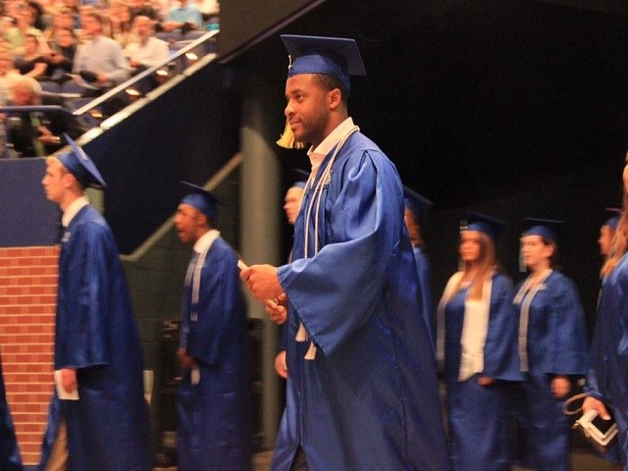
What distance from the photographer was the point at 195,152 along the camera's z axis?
36.1ft

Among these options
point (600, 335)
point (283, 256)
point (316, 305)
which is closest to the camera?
point (316, 305)

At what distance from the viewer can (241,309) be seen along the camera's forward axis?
24.5ft

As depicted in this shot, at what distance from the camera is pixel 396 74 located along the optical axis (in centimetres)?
1250

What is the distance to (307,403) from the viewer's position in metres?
3.84

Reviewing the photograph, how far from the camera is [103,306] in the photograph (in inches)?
241

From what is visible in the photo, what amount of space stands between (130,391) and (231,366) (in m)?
1.19

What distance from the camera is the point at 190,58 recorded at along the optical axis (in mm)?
11102

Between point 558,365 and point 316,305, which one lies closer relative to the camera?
point 316,305

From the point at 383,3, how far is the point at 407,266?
6.64 meters

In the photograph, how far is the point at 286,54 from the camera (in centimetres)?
1049

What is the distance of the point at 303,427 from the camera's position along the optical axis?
3.84 m

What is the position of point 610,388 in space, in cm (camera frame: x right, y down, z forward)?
(111, 57, 431)

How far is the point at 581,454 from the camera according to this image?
35.8 ft

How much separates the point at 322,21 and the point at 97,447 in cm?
509

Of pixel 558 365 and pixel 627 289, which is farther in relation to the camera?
pixel 558 365

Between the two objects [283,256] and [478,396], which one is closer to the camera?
[478,396]

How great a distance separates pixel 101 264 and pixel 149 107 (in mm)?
4505

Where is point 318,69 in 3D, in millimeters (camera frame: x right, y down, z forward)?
(16, -599, 4133)

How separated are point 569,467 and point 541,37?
580 cm

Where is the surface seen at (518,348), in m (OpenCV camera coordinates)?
(1.31, 0.72, 7.33)

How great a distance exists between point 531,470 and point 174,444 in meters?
2.67

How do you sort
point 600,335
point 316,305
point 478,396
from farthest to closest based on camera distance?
1. point 478,396
2. point 600,335
3. point 316,305
